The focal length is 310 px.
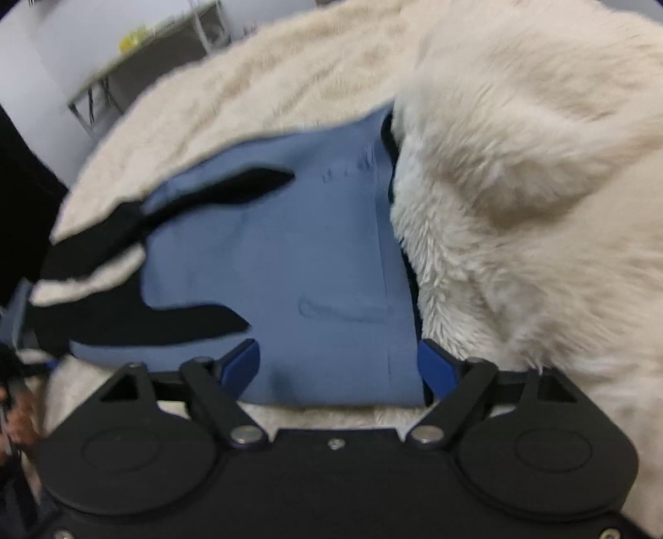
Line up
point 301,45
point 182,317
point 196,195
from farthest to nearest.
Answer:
1. point 301,45
2. point 196,195
3. point 182,317

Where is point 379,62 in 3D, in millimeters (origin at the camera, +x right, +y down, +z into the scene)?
(60, -321, 385)

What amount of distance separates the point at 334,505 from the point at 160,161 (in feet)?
1.982

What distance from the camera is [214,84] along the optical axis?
54.4 cm

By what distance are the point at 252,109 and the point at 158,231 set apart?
0.259 meters

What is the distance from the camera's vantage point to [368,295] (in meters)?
0.213

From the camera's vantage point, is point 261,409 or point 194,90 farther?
point 194,90

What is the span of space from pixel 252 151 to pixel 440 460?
380 millimetres

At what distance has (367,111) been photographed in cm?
34.4

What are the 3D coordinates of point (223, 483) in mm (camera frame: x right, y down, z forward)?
(-21, 37, 43)

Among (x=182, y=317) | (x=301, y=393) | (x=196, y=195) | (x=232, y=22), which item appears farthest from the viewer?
(x=232, y=22)

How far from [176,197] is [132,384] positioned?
0.328 m

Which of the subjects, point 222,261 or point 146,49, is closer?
point 222,261

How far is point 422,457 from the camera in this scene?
5.1 cm

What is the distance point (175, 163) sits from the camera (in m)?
0.454

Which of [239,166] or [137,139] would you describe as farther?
[137,139]

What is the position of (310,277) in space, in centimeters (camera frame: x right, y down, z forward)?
(-2.2, 0.2, 23.8)

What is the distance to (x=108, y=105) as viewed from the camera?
1351 millimetres

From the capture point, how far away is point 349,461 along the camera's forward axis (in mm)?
51

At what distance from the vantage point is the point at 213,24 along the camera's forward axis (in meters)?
1.111

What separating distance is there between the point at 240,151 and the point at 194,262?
16.4 centimetres

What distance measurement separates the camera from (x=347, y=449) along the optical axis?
54 mm

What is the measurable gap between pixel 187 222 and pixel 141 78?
185.3cm
